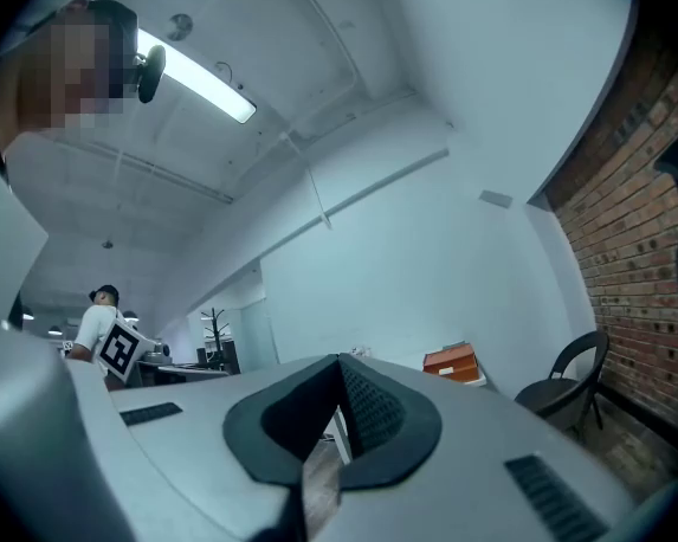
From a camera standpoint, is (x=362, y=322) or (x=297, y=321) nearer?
(x=362, y=322)

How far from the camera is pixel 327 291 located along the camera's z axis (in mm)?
1615

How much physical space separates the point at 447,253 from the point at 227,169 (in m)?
2.92

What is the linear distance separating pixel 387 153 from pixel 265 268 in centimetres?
180.2

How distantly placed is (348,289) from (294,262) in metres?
0.69

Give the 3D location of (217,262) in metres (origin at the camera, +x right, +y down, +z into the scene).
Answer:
(-1.964, -0.136, 2.560)

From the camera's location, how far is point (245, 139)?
1.81 m

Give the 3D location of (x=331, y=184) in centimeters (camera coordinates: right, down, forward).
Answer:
(-7.1, -86.2, 166.0)

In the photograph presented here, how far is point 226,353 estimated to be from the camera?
2.34 m

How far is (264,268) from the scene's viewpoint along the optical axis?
6.817ft

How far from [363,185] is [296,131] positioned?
118.6 centimetres

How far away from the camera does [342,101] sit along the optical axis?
1.55 m

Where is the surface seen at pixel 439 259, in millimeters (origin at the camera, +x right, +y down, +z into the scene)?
(731, -80, 1197)

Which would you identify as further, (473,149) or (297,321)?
(297,321)

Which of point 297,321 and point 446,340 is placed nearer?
point 446,340

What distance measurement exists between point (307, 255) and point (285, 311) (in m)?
0.65

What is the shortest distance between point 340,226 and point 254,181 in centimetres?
168.9

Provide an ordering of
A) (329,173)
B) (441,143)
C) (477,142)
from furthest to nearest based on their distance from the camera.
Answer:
(329,173) > (441,143) > (477,142)

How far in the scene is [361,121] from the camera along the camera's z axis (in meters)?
1.58

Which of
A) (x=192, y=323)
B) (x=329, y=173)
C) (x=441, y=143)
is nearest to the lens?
(x=441, y=143)

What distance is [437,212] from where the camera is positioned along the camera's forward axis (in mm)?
1236

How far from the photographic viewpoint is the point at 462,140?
1.03 meters

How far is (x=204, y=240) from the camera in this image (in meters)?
2.94
